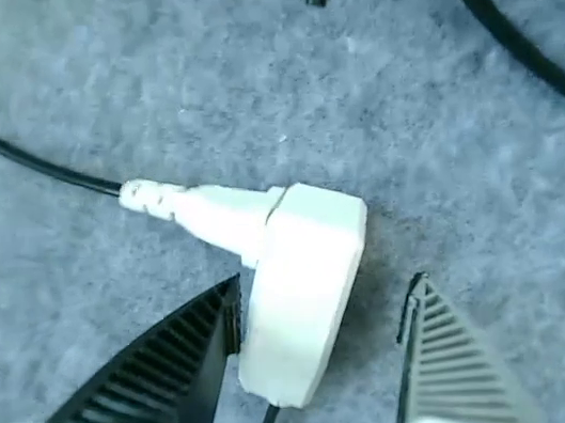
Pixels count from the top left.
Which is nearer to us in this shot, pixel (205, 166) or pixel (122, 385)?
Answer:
Pixel (122, 385).
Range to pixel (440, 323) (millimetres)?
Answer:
108 millimetres.
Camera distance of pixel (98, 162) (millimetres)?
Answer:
143 millimetres.
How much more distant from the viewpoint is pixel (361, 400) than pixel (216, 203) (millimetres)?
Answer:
24 millimetres.
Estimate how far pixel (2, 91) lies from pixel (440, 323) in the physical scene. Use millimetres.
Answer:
137 millimetres.
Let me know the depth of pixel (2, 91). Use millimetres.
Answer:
143 millimetres.
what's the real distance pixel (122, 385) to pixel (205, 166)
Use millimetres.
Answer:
67 millimetres.
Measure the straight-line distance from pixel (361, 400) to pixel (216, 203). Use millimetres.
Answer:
77 millimetres.
